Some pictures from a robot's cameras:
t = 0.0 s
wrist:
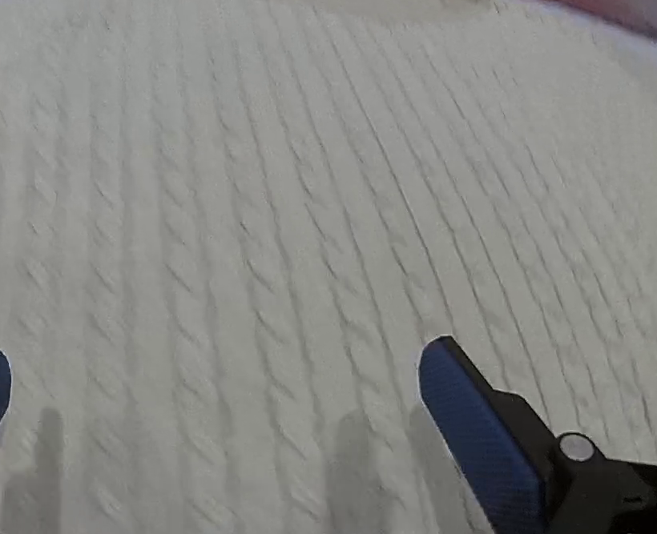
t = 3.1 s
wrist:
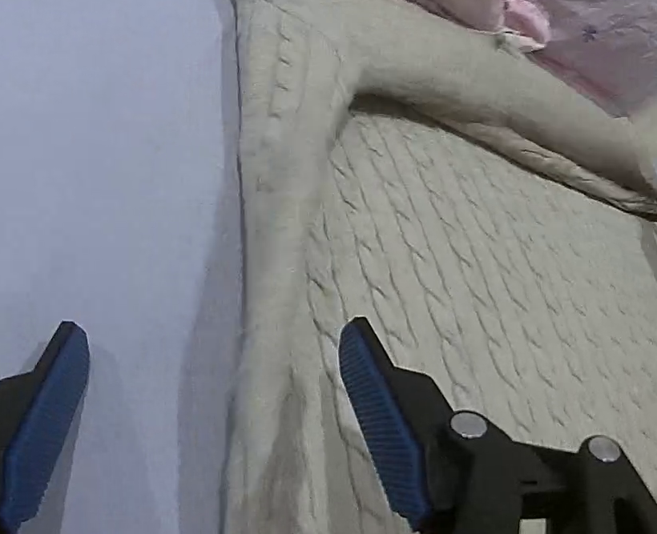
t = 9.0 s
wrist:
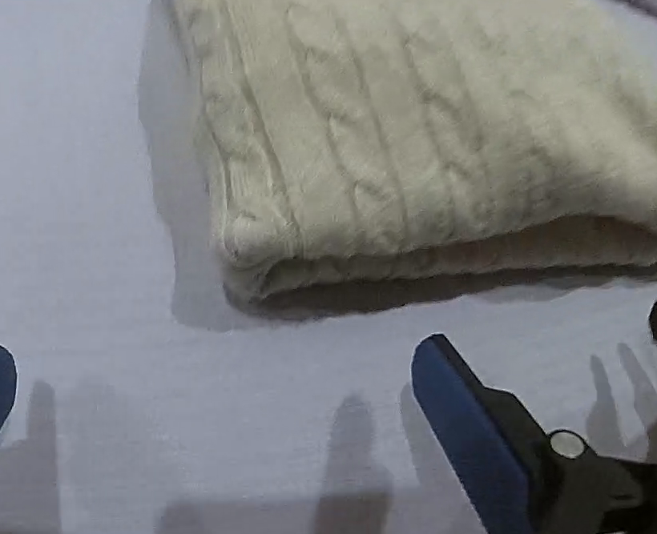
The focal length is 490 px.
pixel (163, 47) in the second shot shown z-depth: 202 mm
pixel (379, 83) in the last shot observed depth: 136 mm
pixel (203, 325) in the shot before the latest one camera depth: 144 mm
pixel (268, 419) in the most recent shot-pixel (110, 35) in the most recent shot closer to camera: Pixel (268, 419) in the most recent shot
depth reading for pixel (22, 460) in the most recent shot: 108 mm
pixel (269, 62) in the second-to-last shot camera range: 189 mm
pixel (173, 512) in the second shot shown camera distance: 112 mm
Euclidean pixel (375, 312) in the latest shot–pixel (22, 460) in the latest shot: 116 mm
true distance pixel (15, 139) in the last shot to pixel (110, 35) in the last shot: 74 mm
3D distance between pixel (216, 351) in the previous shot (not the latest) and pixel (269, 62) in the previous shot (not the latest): 119 mm
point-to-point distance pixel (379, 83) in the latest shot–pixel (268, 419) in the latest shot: 101 mm
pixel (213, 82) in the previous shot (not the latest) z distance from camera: 203 mm
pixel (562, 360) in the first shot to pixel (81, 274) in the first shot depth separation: 30 mm
